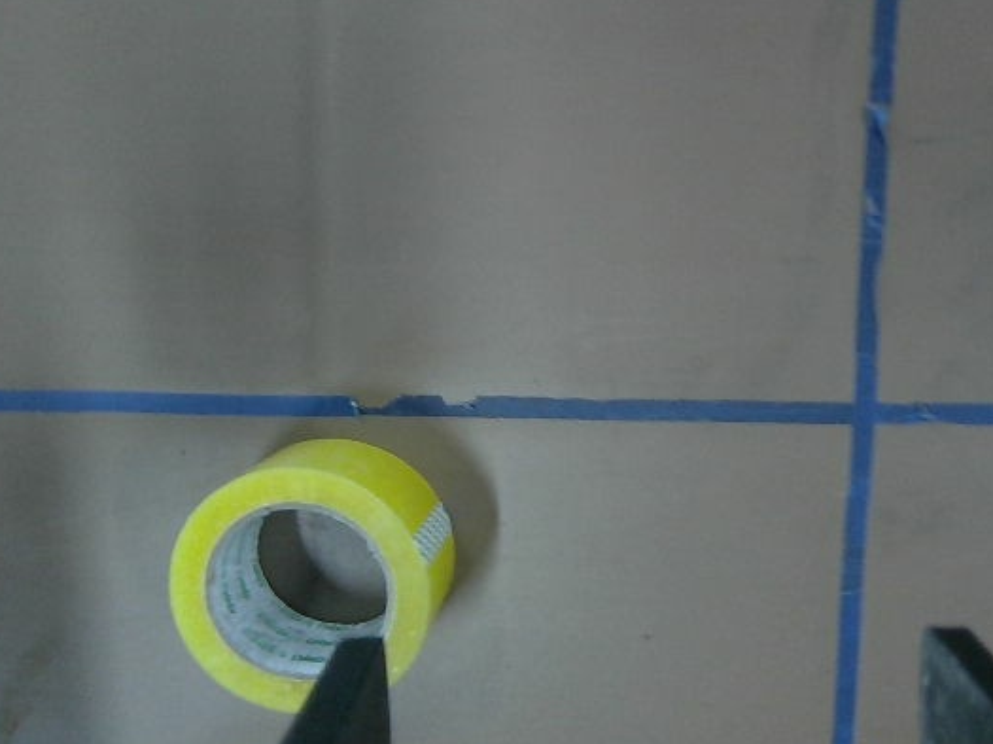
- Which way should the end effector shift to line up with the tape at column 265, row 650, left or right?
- left
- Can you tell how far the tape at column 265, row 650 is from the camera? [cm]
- 39 centimeters
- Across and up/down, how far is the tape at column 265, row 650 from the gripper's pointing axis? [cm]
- left 16 centimeters and down 10 centimeters
